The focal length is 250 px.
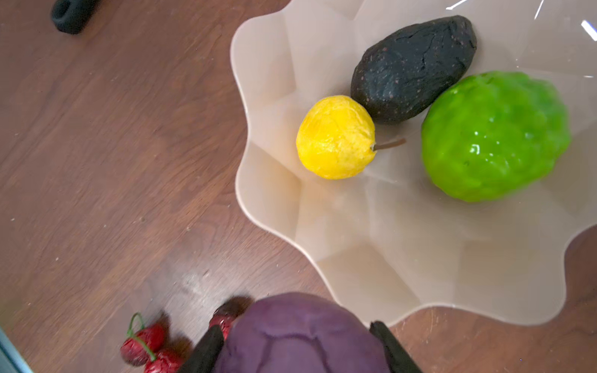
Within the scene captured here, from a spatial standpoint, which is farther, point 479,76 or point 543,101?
point 479,76

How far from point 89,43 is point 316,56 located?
0.232m

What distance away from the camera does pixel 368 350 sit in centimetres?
6.9

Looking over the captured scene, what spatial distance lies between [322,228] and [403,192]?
7.6 cm

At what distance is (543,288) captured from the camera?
144 millimetres

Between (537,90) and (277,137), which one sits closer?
(537,90)

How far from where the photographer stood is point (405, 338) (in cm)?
20.6

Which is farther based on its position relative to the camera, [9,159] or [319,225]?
[9,159]

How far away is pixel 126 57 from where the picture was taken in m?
0.249

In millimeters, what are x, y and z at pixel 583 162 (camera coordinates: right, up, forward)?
(177, 14, 159)

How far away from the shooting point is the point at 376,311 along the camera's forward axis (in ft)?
0.492

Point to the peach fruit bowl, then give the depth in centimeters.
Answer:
(418, 246), 18.4 centimeters

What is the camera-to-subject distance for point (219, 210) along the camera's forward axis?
229 millimetres

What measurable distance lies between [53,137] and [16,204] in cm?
7.2

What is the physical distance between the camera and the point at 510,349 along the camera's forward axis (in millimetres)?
199

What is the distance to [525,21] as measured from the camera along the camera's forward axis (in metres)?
0.173

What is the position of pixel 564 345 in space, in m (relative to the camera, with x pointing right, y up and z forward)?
(0.207, -0.116, 0.196)

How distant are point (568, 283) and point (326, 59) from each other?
25.2cm

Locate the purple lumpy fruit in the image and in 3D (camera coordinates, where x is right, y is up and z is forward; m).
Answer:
[302,363], at (0.001, -0.041, 0.062)
